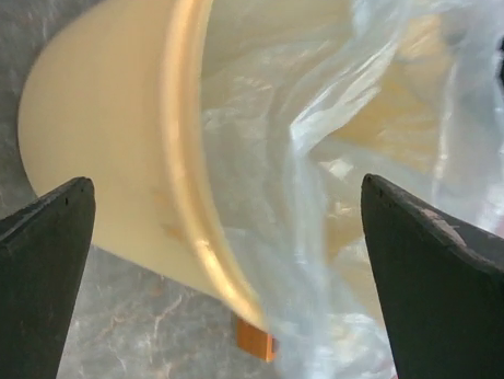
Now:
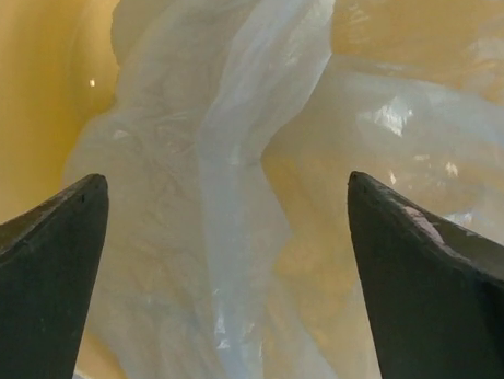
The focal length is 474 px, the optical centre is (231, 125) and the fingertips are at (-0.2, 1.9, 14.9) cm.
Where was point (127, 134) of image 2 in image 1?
[220, 125]
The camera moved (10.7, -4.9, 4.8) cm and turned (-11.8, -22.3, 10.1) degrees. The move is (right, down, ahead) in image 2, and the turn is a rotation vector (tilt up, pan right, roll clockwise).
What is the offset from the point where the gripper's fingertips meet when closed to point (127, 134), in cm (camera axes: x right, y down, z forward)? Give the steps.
In image 1: (220, 125)
Lens distortion: small
Corrected for the turn = (220, 125) rotated by (11.8, 22.3, -10.1) degrees = (405, 6)
Parallax in x = 405 - 127 = 278 px
Pixels from centre = 405 - 231 = 174 px
Depth = (focal length * move right - pixels from centre * move ahead) / parallax = (474 * 10.7 - 174 * 4.8) / 278 = (5071.8 - 835.2) / 278 = 4236.6 / 278 = 15.2 cm
Right of the camera = (x - centre x) * depth / focal length = (127 - 231) * 15.2 / 474 = -3.3 cm
Down from the camera = (y - centre y) * depth / focal length = (134 - 125) * 15.2 / 474 = 0.3 cm
From the fingertips = (right, down, depth) - fingertips = (-3.3, 0.3, 15.2) - (-0.2, 1.9, 14.9) = (-3.1, -1.6, 0.3) cm
If I closed now, would that point be between the fingertips? maybe
